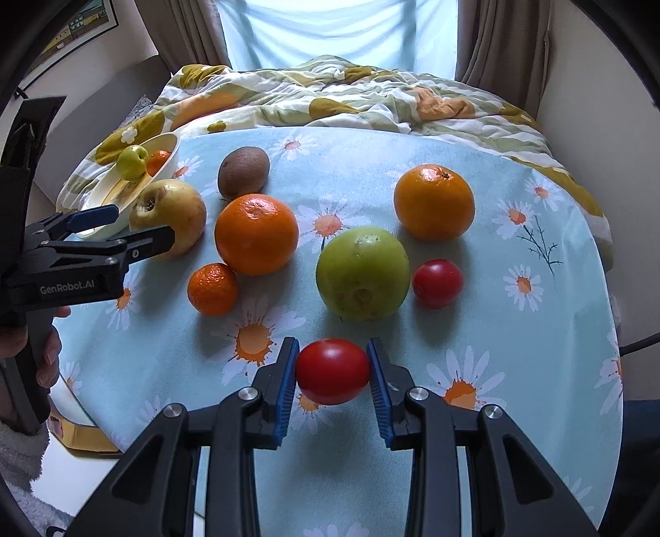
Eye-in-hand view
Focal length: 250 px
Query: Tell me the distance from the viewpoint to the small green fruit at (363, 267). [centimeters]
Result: 12.1 cm
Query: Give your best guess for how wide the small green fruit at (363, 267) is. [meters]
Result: 0.049 m
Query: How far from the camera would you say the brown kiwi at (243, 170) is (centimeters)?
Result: 19.6 cm
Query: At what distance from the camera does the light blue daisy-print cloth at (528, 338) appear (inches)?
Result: 5.3 in
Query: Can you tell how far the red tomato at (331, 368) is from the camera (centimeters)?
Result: 10.0 cm
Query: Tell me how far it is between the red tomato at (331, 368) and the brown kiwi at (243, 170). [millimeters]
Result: 180 mm
